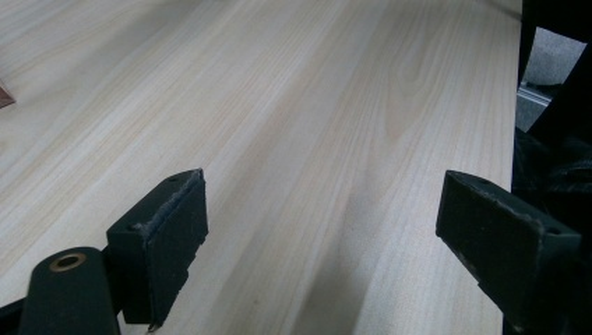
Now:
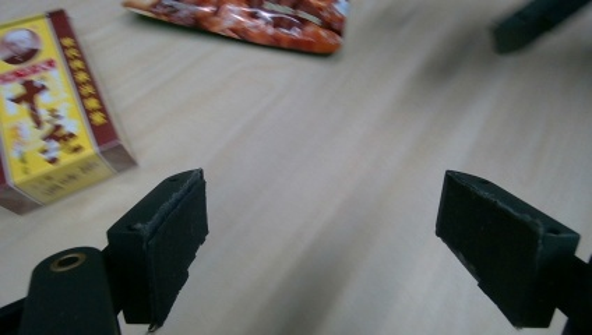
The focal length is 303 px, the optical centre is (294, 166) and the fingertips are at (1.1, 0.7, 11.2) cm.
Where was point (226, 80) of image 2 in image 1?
[114, 17]
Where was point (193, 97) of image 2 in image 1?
[76, 35]
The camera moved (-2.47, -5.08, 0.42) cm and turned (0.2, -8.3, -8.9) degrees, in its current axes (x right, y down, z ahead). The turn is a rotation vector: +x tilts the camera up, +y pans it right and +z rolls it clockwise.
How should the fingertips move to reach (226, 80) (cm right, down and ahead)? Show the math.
Same point in image 1: (114, 17)
Lens distortion: small
Without the rotation = (114, 17) rotated by (-0.2, 8.3, 8.9) degrees = (192, 7)
Parallax in y = 7 − 80 = -73 px
Pixels from centre = 7 − 166 = -159 px
Depth = (focal length × move down − pixels from centre × move ahead) ÷ parallax = (303 × (-5.08) − (-159) × 0.42) ÷ (-73) = (-1539.24 − (-66.78)) ÷ (-73) = -1472.46 ÷ (-73) = 20.2 cm
Right of the camera = (x − centre x) × depth ÷ focal length = (226 − 294) × 20.2 ÷ 303 = -4.5 cm
Down from the camera = (y − centre y) × depth ÷ focal length = (80 − 166) × 20.2 ÷ 303 = -5.7 cm
From the fingertips = (right, down, depth) − fingertips = (-4.5, -5.7, 20.2) − (1.1, 0.7, 11.2) = (-5.6, -6.4, 9.0) cm
Between the fingers? no
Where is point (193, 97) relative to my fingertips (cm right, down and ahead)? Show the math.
Same point in image 1: (76, 35)
Lens distortion: small
Without the rotation = (76, 35) rotated by (-0.2, 8.3, 8.9) degrees = (157, 21)
Parallax in y = 21 − 97 = -76 px
Pixels from centre = 21 − 166 = -145 px
Depth = (focal length × move down − pixels from centre × move ahead) ÷ parallax = (303 × (-5.08) − (-145) × 0.42) ÷ (-76) = (-1539.24 − (-60.9)) ÷ (-76) = -1478.34 ÷ (-76) = 19.5 cm
Right of the camera = (x − centre x) × depth ÷ focal length = (193 − 294) × 19.5 ÷ 303 = -6.5 cm
Down from the camera = (y − centre y) × depth ÷ focal length = (97 − 166) × 19.5 ÷ 303 = -4.4 cm
From the fingertips = (right, down, depth) − fingertips = (-6.5, -4.4, 19.5) − (1.1, 0.7, 11.2) = (-7.6, -5.1, 8.3) cm
Between the fingers? no
